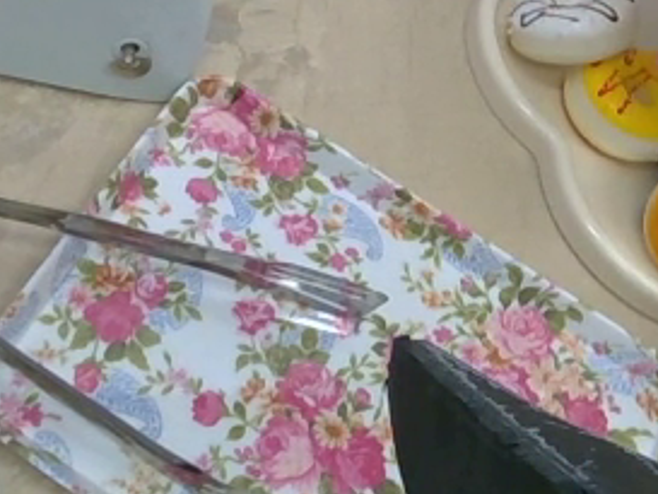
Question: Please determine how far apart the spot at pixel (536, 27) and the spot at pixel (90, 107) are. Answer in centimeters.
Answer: 24.7 centimeters

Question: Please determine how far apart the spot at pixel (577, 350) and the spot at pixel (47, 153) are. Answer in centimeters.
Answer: 27.8 centimeters

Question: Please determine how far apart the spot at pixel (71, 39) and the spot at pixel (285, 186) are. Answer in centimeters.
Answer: 12.7 centimeters

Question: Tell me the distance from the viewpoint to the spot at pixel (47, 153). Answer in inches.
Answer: 17.1 inches

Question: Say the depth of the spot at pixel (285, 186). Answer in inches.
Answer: 18.5 inches

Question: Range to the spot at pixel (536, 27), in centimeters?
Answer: 53.1 centimeters

